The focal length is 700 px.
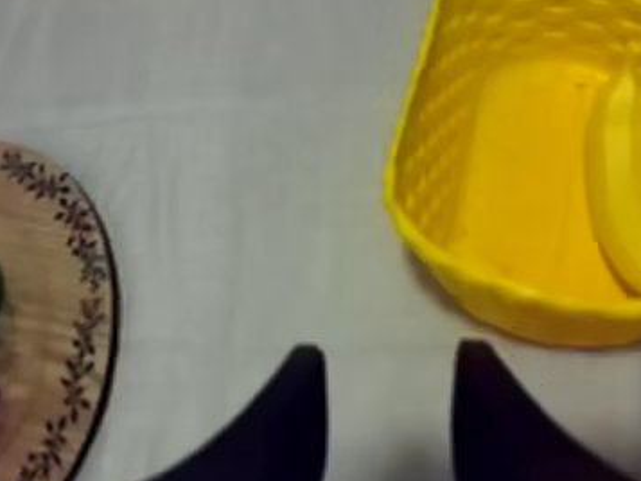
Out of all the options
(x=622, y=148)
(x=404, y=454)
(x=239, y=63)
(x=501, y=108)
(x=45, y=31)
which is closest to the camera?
(x=404, y=454)

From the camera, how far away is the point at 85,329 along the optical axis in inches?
15.98

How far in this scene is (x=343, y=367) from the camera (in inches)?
14.91

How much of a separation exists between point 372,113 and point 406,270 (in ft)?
0.362

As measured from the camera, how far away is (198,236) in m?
0.429

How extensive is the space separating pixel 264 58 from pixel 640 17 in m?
0.253

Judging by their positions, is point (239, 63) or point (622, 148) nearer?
point (622, 148)

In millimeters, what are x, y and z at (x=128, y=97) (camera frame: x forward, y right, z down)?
(486, -141, -102)

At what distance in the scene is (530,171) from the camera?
0.405 metres

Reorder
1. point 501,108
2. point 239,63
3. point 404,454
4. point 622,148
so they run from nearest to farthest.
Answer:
point 404,454 → point 622,148 → point 501,108 → point 239,63

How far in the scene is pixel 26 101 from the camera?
1.665 feet

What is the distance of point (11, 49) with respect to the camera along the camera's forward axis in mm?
537

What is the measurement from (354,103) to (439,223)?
0.388ft

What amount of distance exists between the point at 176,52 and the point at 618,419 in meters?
0.386

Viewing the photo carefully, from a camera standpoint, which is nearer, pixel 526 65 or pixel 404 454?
pixel 404 454

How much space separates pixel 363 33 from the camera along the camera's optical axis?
473 mm

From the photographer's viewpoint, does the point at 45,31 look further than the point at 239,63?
Yes

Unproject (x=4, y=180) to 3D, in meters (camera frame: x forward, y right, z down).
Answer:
(0.467, -0.230, -0.042)

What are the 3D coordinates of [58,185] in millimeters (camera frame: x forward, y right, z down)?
(451, -179, -37)

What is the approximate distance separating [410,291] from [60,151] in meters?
0.273

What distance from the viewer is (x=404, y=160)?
12.67 inches

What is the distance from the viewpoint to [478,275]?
0.275 m

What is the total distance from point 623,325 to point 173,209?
283 millimetres
